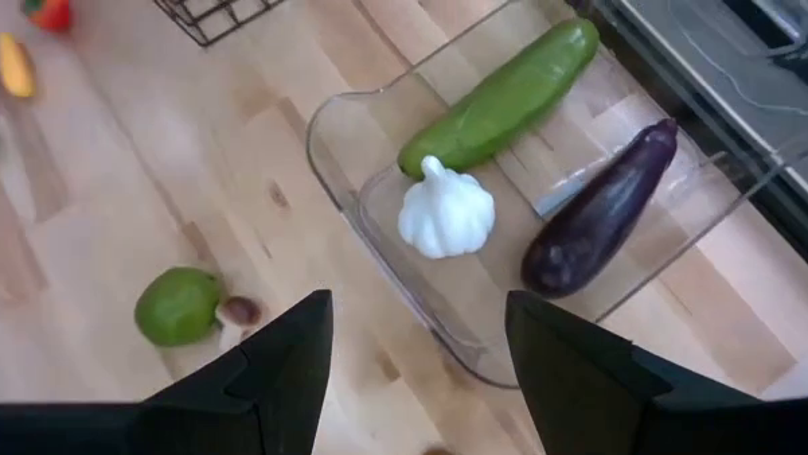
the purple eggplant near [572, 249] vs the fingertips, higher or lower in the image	higher
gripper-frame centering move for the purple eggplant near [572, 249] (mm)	right 100, down 42
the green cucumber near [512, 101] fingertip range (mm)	215
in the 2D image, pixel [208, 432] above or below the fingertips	below
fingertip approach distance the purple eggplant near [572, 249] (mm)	150
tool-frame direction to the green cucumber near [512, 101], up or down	up
